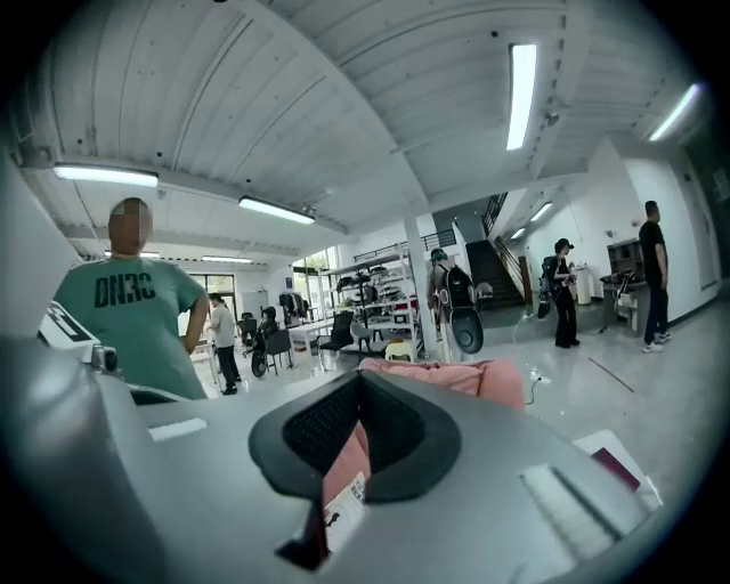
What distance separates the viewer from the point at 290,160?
1723 mm

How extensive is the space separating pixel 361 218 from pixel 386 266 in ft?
4.028

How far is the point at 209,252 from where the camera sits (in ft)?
10.671

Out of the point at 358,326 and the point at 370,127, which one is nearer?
the point at 370,127

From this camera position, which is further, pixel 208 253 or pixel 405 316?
pixel 208 253

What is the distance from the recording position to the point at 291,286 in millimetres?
4867

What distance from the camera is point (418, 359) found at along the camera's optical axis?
256.3 cm

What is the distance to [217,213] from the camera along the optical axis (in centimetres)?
227.3

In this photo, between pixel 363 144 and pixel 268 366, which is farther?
pixel 268 366

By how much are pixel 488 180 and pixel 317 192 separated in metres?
2.944

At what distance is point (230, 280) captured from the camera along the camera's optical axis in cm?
451.9

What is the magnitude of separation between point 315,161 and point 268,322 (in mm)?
2740

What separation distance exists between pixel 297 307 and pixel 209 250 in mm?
2654

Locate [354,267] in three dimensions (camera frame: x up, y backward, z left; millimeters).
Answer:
(363, -3356, 151)

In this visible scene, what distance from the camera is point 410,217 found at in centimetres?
314.3

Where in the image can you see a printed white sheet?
[342, 508]

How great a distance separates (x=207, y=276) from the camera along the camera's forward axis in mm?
3980

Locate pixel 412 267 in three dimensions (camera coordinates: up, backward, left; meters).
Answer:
(0.341, -3.094, -0.928)
